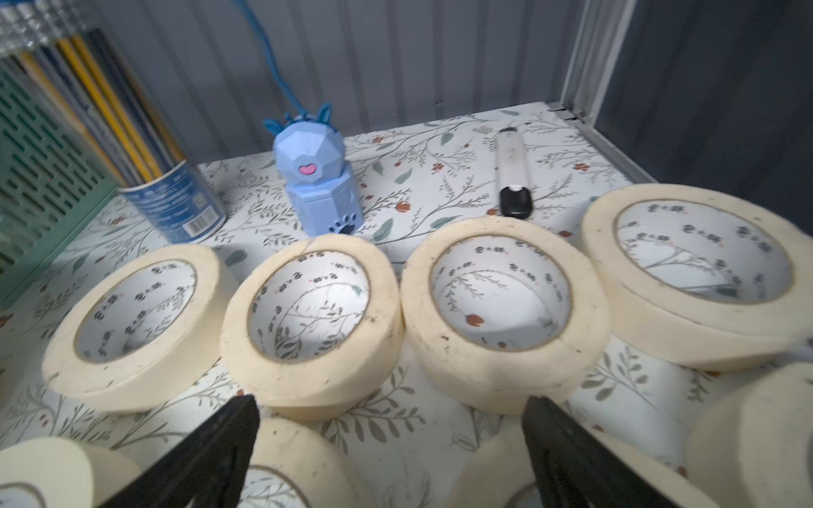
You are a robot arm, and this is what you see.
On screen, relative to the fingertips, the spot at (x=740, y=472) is lower.
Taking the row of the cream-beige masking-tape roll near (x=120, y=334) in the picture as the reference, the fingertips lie below it.
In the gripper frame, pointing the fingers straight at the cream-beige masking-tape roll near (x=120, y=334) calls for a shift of 22.1 centimeters left and 7.1 centimeters down.
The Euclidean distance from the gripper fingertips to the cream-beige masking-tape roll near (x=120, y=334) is 25.7 centimeters.
